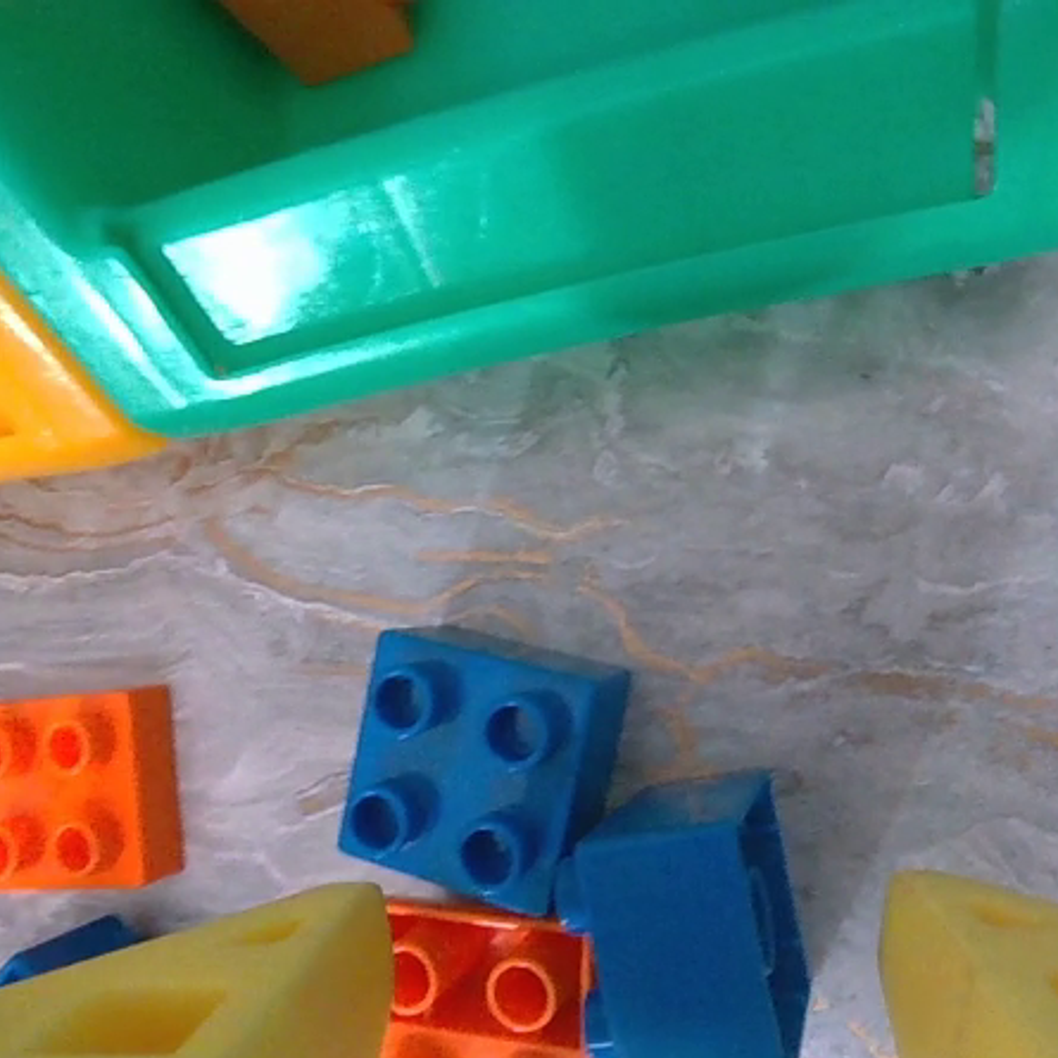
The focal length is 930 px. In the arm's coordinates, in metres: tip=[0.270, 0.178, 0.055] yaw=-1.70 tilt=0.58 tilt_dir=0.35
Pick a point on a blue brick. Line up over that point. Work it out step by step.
Blue brick: pixel (488, 735)
Spot straight below the gripper: (661, 896)
Offset right in the picture ≈ -0.023 m
Offset up in the picture ≈ 0.017 m
Picture right, in the arm's axes = (cos(yaw), sin(yaw)) = (cos(-1.70), sin(-1.70)) = (-0.129, -0.992)
Picture up, in the arm's axes = (-sin(yaw), cos(yaw)) = (0.992, -0.129)
Move = offset right × picture right + offset up × picture up = -0.023 × (-0.129, -0.992) + 0.017 × (0.992, -0.129) = (0.020, 0.021) m
New position = tip + move = (0.270, 0.178) + (0.020, 0.021) = (0.290, 0.199) m
Distance to move = √(0.020² + 0.021²) = 0.029 m
Lined up before moving (within 0.02 m)? 0.029 ≥ 0.02, so no
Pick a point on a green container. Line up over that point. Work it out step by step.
Green container: pixel (255, 248)
Spot straight below the gripper: (661, 896)
Offset right in the picture ≈ -0.039 m
Offset up in the picture ≈ 0.073 m
Picture right, in the arm's axes = (cos(yaw), sin(yaw)) = (cos(-1.70), sin(-1.70)) = (-0.129, -0.992)
Picture up, in the arm's axes = (-sin(yaw), cos(yaw)) = (0.992, -0.129)
Move = offset right × picture right + offset up × picture up = -0.039 × (-0.129, -0.992) + 0.073 × (0.992, -0.129) = (0.077, 0.029) m
New position = tip + move = (0.270, 0.178) + (0.077, 0.029) = (0.347, 0.207) m
Distance to move = √(0.077² + 0.029²) = 0.082 m
Lined up before moving (within 0.02 m)? 0.082 ≥ 0.02, so no
